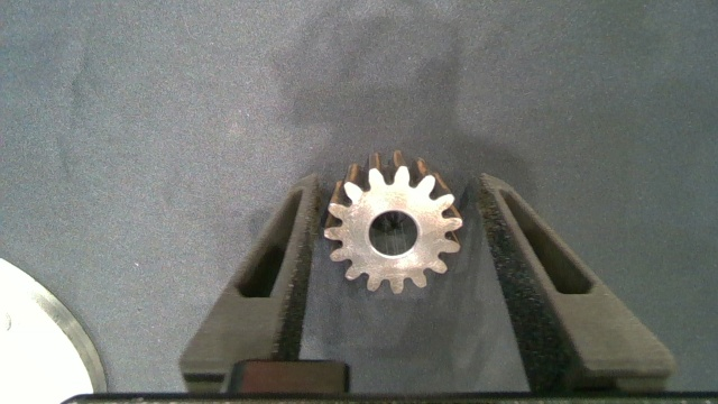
Looking at the spot at pixel (x=583, y=27) and the spot at pixel (x=27, y=291), what sits nearer the lens is the spot at pixel (x=583, y=27).
The actual distance between the spot at pixel (x=42, y=172) and the spot at pixel (x=392, y=219) is close to 13 centimeters.
The distance from the camera to the spot at pixel (x=42, y=172) comes out to 13 centimeters.
Measured point to point, the spot at pixel (x=97, y=193) and the spot at pixel (x=274, y=79) are 8 centimeters apart.
From the look of it, the spot at pixel (x=392, y=219) is 13 centimeters from the camera.
The spot at pixel (x=97, y=193) appears at a camera distance of 14 centimeters.
Measured point to point, the spot at pixel (x=305, y=136) and the spot at pixel (x=583, y=27) are 10 centimeters apart.
Measured from the camera, the spot at pixel (x=274, y=79) is 12 centimeters away.
